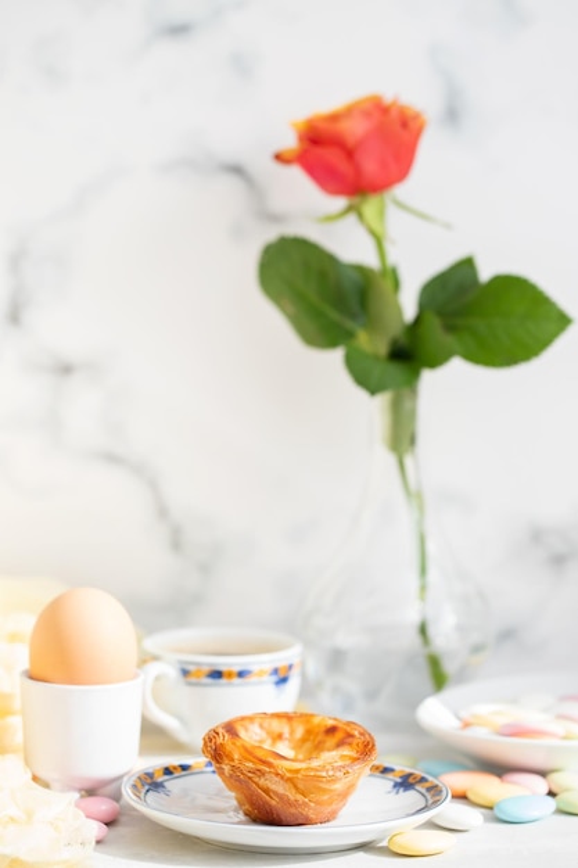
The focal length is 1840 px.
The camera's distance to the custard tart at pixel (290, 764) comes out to 28.0 inches.
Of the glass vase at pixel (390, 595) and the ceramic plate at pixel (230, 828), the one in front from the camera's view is the ceramic plate.
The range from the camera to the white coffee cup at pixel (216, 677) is 32.9 inches.
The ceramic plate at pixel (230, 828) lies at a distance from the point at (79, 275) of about 14.4 inches.
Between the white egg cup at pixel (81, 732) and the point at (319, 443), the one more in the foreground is the white egg cup at pixel (81, 732).
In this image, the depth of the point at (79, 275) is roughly 38.2 inches.
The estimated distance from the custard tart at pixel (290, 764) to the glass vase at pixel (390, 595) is 8.7 inches.
